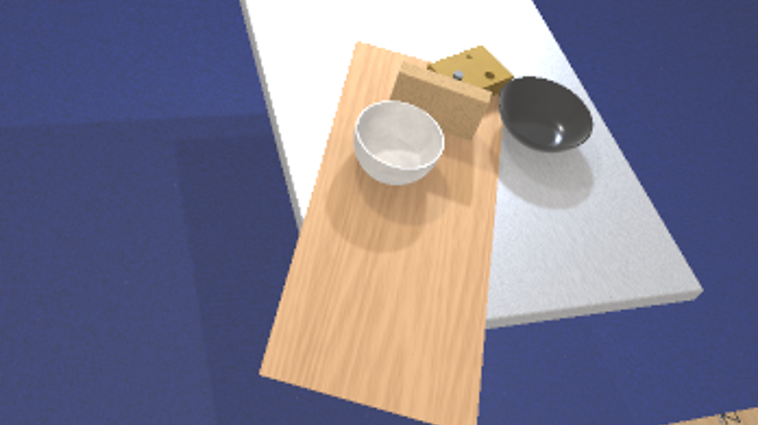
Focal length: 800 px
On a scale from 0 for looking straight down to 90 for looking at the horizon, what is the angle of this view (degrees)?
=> 39
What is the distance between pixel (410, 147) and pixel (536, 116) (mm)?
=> 234
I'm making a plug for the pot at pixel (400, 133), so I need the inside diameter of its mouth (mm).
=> 122
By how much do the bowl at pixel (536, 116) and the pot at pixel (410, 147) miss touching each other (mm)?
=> 116
